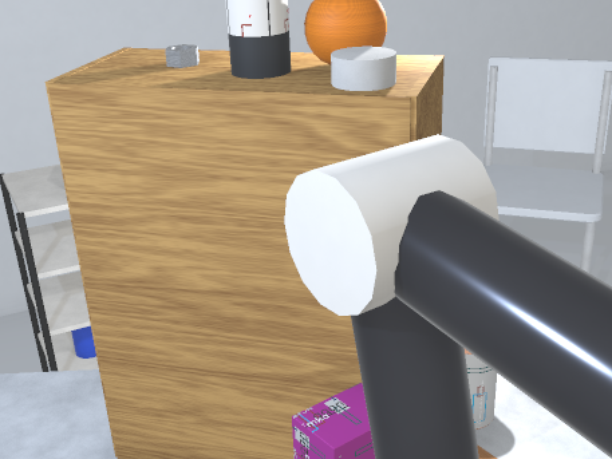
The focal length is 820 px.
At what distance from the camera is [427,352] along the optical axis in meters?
0.54

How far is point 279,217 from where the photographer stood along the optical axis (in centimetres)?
80.6

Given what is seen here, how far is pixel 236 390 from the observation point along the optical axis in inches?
35.85

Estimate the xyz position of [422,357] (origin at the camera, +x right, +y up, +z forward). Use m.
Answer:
(0.077, -0.085, 0.539)

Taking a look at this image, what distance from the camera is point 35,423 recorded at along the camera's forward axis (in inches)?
42.82

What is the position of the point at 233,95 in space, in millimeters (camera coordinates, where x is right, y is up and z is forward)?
(-67, 124, 768)

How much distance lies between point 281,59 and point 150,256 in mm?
248

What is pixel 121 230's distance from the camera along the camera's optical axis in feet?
2.85

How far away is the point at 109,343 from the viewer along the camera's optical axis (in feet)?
3.08

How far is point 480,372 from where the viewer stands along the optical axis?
995mm

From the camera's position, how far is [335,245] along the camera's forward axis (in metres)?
0.52

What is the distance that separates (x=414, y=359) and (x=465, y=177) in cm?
12.4

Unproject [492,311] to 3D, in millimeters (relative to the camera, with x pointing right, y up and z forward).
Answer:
(102, -45, 447)

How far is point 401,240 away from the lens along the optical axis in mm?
500
